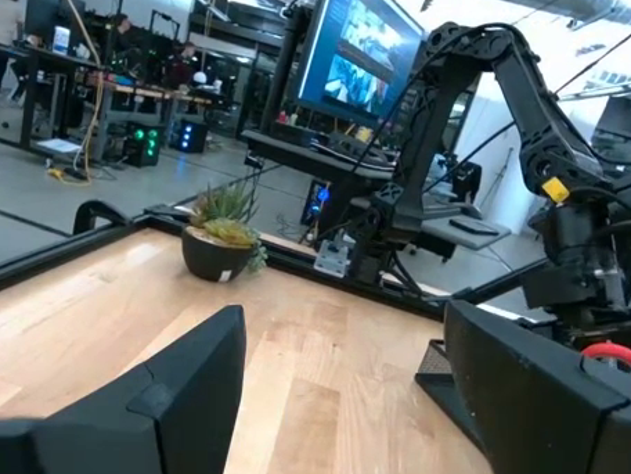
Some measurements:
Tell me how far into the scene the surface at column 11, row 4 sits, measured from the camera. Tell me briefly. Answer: It's about 13.6 ft away.
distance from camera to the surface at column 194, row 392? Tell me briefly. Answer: Close to 0.2 ft.
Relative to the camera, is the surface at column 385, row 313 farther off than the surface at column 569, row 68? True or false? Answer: false
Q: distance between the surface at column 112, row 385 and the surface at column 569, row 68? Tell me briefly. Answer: It's about 18.7 ft.
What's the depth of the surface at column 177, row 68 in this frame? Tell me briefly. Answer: Roughly 14.6 ft.
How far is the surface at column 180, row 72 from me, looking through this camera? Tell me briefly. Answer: 14.8 ft.
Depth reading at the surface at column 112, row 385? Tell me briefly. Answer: 0.2 ft from the camera.
